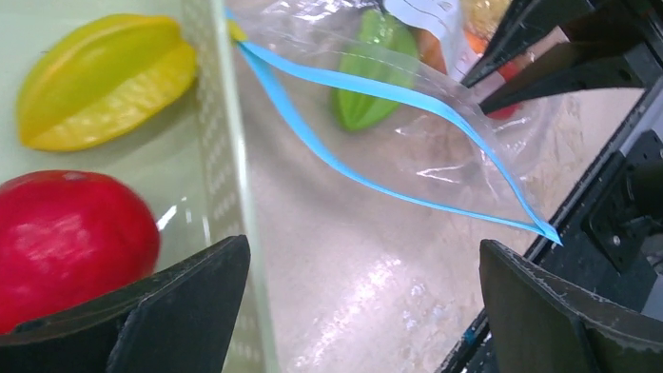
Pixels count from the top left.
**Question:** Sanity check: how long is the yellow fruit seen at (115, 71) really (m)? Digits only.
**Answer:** 0.092

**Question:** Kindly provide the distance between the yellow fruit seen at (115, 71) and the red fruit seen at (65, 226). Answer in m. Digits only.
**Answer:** 0.087

